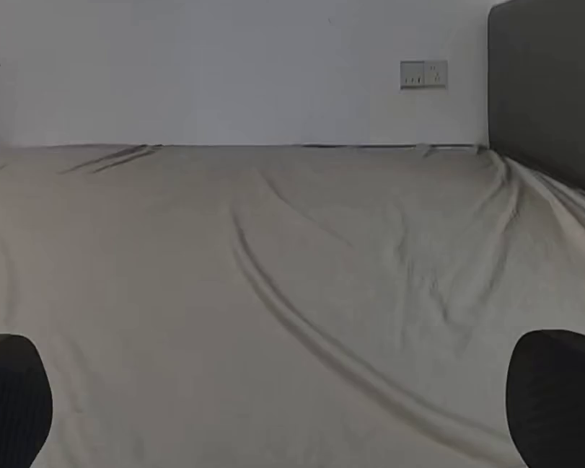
Query: How far from the camera would you say point (341, 191) is (metres)? No need to be exact. Tell me briefly.
Result: It's about 0.9 meters away.
Query: Tell me how far it is between point (242, 40) and point (159, 112). Use metres. No need to be exact. Tell me briefly.
Result: About 0.4 meters.
Query: How far is point (33, 37) from where the picture was taken (metres)? No need to be exact. Tell me briefly.
Result: The camera is 1.3 meters from point (33, 37).
Query: Depth estimate for point (242, 40), please. Use metres. No need to be exact. Tell me briefly.
Result: 1.3 meters, roughly.
